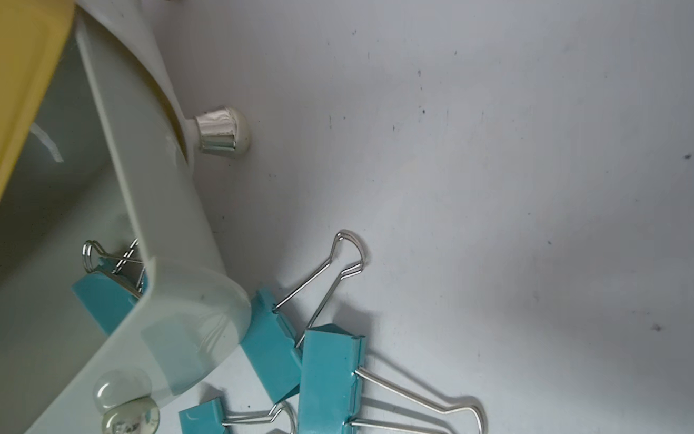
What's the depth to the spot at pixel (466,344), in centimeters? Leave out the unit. 12.7
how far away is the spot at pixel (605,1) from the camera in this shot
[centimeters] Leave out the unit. 11.8
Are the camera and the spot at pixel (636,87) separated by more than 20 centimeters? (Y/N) N
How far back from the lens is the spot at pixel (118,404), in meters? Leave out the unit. 0.131
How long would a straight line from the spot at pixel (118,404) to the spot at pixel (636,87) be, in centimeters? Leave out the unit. 20.6
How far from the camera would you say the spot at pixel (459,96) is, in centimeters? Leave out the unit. 13.8
